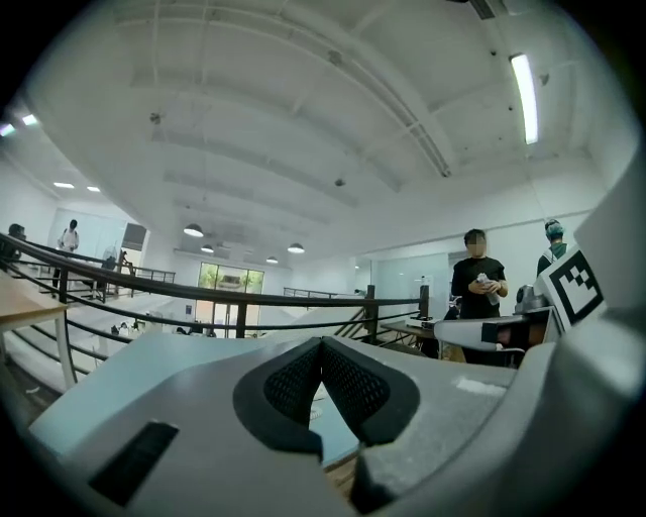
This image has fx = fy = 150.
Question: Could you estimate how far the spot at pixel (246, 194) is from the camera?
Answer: 4.2 meters

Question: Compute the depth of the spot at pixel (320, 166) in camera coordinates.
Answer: 3.2 meters

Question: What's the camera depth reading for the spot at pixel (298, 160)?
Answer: 3.1 meters

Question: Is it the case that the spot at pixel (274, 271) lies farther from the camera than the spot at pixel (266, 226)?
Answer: yes

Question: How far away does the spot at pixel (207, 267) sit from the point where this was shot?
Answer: 6.1 meters

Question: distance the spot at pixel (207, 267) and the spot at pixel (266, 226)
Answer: 3.6 meters

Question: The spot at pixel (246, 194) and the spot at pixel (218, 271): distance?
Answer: 4.1 meters

